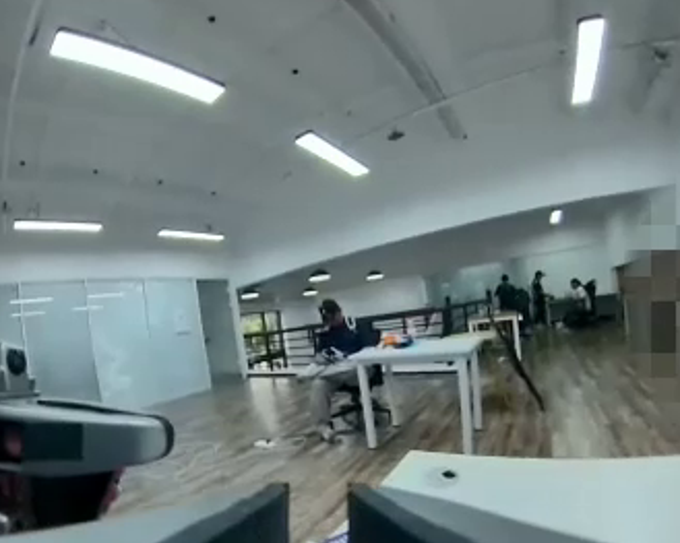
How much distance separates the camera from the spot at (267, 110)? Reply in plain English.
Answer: The camera is 3.52 m from the spot at (267, 110).
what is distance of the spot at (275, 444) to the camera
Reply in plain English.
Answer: Roughly 2.38 m.
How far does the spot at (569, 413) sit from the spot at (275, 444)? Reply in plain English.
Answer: Roughly 2.51 m.
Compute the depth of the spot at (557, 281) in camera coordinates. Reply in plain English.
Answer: Somewhere near 5.11 m.
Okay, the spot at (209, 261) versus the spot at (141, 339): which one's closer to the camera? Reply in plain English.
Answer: Should be the spot at (141, 339).
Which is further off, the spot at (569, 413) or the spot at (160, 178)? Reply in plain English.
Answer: The spot at (160, 178), it's more distant.
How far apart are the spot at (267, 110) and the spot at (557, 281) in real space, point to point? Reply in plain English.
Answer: They're about 5.38 m apart.
